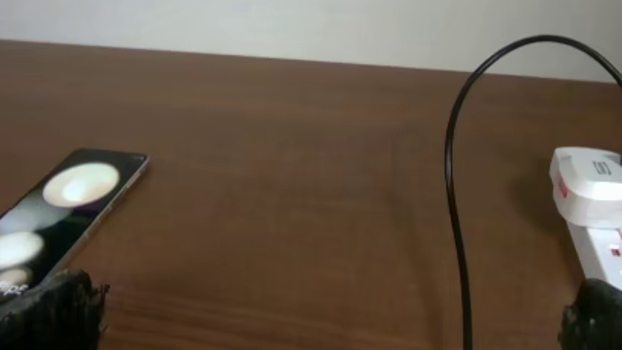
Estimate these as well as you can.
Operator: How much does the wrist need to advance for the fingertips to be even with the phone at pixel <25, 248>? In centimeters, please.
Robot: 19.1 centimeters.
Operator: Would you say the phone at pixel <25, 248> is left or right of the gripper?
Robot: Left.
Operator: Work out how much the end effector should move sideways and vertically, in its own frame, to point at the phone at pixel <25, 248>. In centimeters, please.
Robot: Left by 21.1 centimeters / down by 14.6 centimeters.
